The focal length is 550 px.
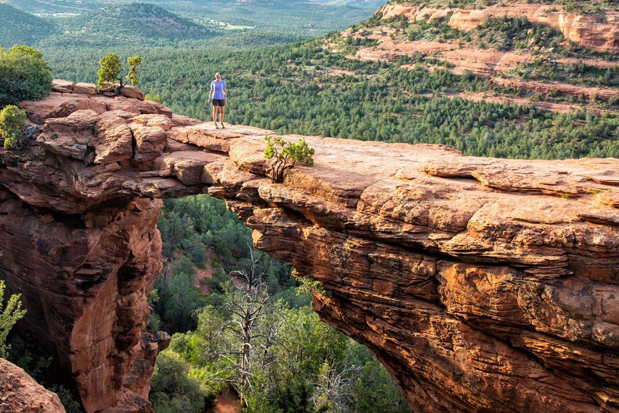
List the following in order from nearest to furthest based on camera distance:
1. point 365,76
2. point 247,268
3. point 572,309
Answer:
point 572,309, point 247,268, point 365,76

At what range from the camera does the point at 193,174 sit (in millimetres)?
16072

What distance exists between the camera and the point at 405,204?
41.1ft

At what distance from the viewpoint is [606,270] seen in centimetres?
1069

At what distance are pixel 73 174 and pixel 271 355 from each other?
49.5ft

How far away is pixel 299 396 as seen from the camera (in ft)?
65.8

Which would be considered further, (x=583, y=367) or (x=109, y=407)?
(x=109, y=407)

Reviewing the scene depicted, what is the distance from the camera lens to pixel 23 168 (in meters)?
18.1

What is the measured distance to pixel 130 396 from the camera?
870 inches

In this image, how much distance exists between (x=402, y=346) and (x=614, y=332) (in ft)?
15.9

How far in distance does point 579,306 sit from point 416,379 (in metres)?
5.26

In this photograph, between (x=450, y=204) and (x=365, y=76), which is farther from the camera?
(x=365, y=76)

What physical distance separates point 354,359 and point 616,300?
21.8 metres

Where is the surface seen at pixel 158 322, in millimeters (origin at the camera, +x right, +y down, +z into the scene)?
(-10208, 7826, 36653)

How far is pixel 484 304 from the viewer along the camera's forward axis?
11.6 meters

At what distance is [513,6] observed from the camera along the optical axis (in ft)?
238

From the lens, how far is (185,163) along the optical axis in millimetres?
16073

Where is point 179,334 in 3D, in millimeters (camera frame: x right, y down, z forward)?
(-8137, 7991, 33949)

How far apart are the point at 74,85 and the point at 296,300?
89.4 feet

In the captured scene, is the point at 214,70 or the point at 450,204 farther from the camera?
the point at 214,70

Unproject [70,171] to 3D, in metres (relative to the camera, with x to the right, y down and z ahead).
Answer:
(-7.68, -1.12, 17.55)

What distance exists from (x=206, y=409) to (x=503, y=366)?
18.0 m

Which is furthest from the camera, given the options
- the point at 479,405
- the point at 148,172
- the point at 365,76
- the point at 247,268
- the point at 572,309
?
the point at 365,76
